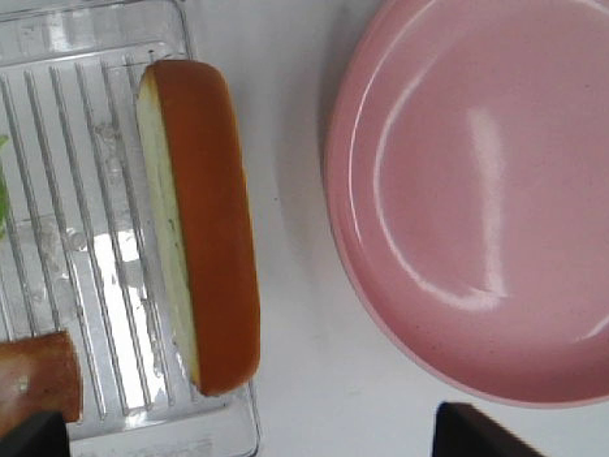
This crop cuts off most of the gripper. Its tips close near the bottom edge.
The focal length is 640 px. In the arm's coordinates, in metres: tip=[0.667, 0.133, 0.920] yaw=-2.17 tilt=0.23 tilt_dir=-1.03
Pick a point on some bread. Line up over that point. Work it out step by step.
Bread: at (204, 221)
Where the gripper would land: (223, 367)
Gap right in the image ~ -0.005 m
Gap up in the image ~ 0.040 m
Image right, in the arm's axes = (cos(yaw), sin(yaw)) = (cos(-2.17), sin(-2.17)) = (-0.564, -0.826)
Image up, in the arm's axes = (-sin(yaw), cos(yaw)) = (0.826, -0.564)
Move = gap right * image right + gap up * image up = -0.005 * (-0.564, -0.826) + 0.040 * (0.826, -0.564) = (0.036, -0.018) m
Target = tip + move = (0.667, 0.133) + (0.036, -0.018) = (0.703, 0.115) m
Length of the move = sqrt(0.036**2 + (-0.018)**2) = 0.040 m
Lined up to begin with (within 0.02 m)? 0.040 >= 0.02, so no
